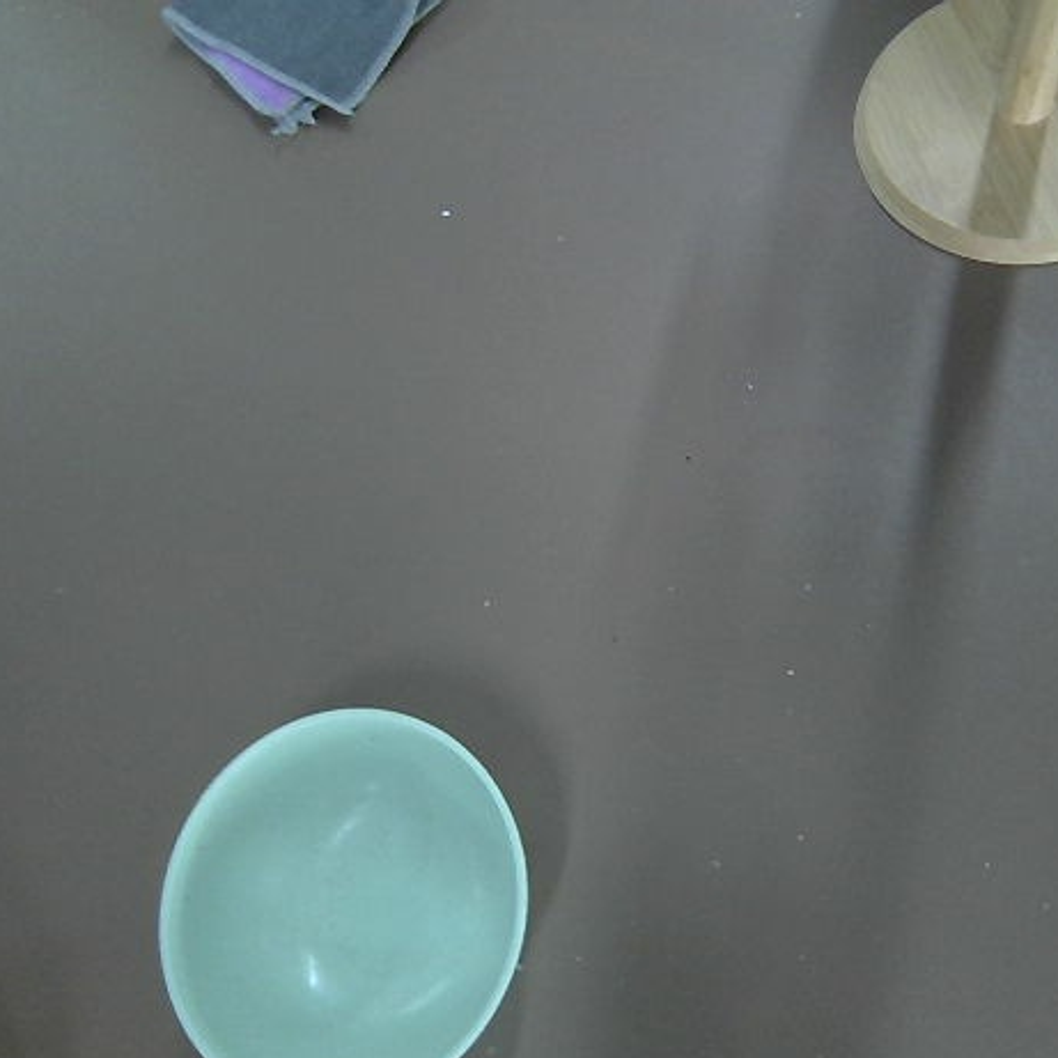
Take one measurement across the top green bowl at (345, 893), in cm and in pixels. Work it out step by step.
True size ≈ 13.5 cm
Edges: (161, 905), (526, 905)
Size in pixels = 526 − 161 = 365 px
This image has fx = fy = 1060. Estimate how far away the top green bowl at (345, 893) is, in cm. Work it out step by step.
Distance from the camera = focal length × true size / size in pixels = 1060 × 13.5 / 365 = 39.2 cm
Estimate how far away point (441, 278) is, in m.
0.52
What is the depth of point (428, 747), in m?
0.40
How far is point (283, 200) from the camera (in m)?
0.55
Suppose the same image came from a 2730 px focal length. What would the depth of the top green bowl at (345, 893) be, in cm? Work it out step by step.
Distance from the camera = focal length × true size / size in pixels = 2730 × 13.5 / 365 = 101.0 cm
